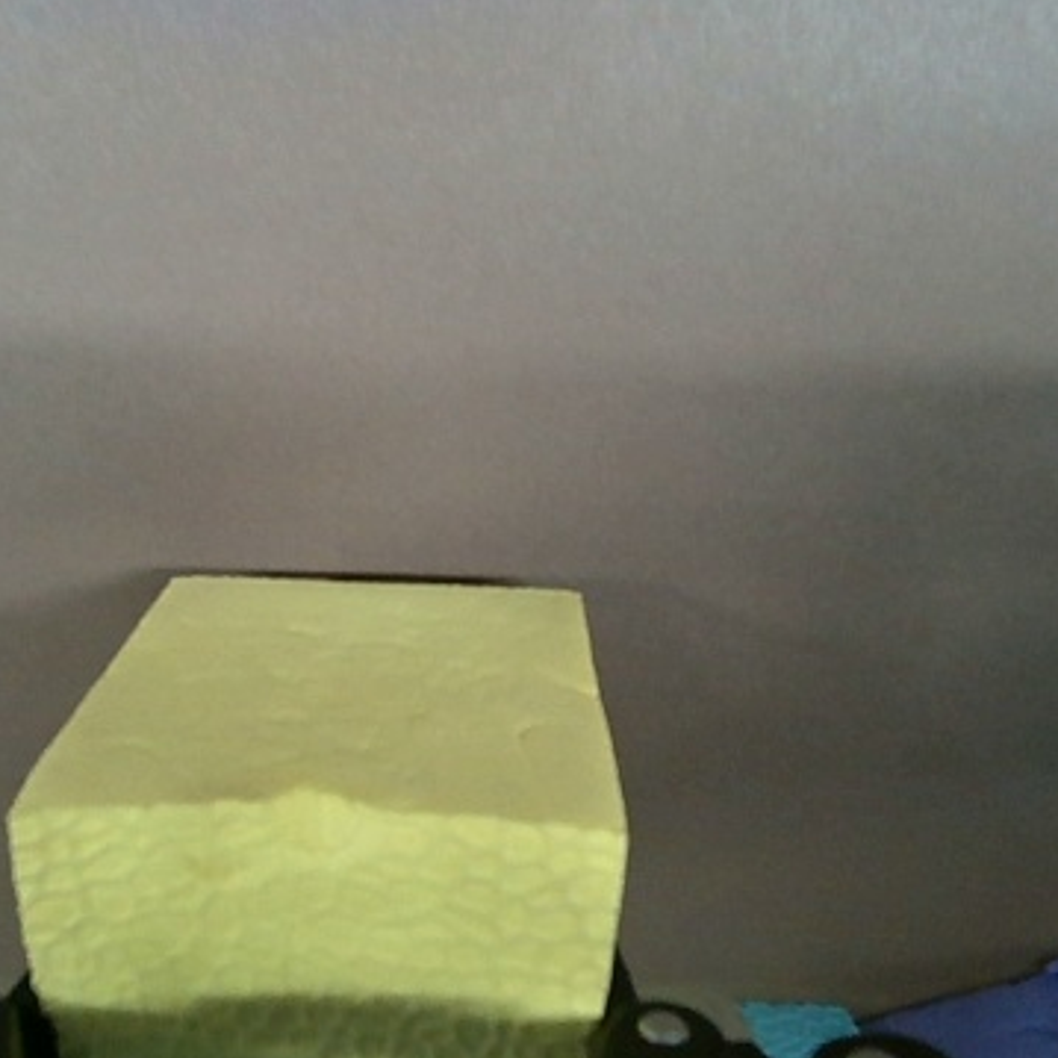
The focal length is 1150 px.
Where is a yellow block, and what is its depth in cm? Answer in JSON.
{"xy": [316, 838], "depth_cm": 10.6}
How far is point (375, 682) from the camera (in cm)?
13.3
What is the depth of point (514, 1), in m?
0.16
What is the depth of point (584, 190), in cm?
16.3
